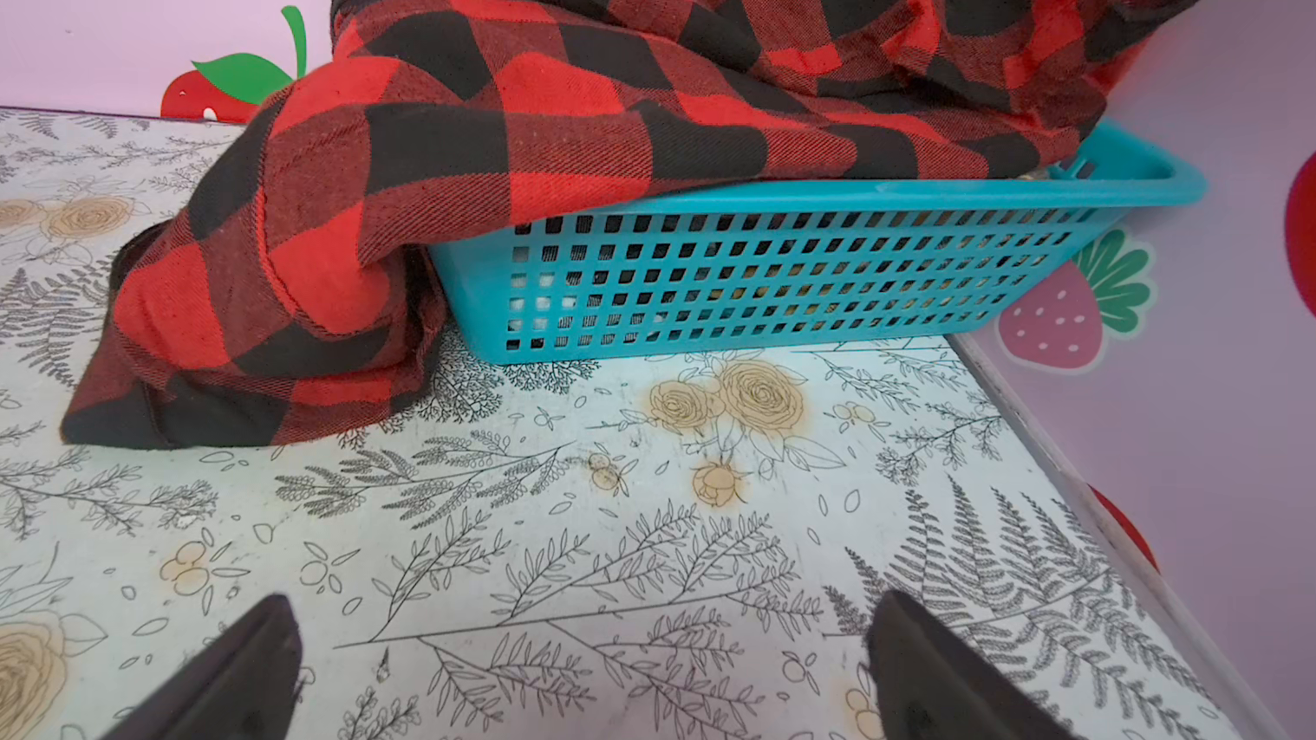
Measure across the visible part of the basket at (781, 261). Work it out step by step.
Real span ≈ 31.4 cm
Edges: (457, 322), (1197, 199)
Span in the image = √((1197 − 457)² + (322 − 199)²) = 750 px
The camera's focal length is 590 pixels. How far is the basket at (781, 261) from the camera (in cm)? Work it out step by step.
Depth = focal length × real span ÷ span in the image = 590 × 31.4 ÷ 750 = 24.7 cm
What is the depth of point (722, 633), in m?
0.194
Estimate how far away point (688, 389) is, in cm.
27.3
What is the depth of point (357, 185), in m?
0.163
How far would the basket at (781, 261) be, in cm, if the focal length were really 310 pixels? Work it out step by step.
Depth = focal length × real span ÷ span in the image = 310 × 31.4 ÷ 750 = 13.0 cm
